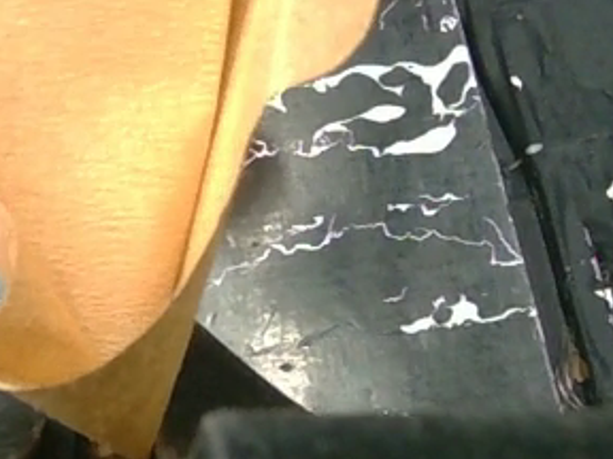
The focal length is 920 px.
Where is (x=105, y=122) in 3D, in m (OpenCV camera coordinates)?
(-0.016, -0.009, 0.072)

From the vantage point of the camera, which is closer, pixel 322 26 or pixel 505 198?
pixel 322 26

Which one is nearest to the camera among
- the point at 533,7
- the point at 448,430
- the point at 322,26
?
the point at 448,430

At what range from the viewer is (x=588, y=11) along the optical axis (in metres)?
0.358

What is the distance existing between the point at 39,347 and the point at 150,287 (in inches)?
0.41

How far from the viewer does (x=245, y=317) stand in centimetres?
35.3

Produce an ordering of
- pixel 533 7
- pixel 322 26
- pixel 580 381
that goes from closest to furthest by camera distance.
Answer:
pixel 322 26 → pixel 580 381 → pixel 533 7

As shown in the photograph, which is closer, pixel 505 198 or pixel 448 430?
pixel 448 430

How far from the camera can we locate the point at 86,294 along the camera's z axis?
0.242 feet

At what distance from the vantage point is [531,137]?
35.2 cm

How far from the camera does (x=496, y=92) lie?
0.360 meters

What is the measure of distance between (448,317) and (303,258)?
5.5cm

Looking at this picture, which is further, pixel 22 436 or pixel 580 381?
pixel 580 381

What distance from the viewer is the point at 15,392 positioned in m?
0.078

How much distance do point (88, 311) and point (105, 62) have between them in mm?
20

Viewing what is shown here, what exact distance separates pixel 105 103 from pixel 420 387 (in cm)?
27.9

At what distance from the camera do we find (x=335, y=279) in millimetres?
351

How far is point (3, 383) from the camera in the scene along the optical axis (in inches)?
3.13

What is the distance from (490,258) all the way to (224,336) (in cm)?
9.9

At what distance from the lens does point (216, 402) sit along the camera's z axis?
0.273 feet

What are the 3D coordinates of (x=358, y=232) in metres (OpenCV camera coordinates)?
(0.018, 0.001, 0.353)

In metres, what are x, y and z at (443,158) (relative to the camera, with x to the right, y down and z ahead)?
(0.049, -0.027, 0.353)
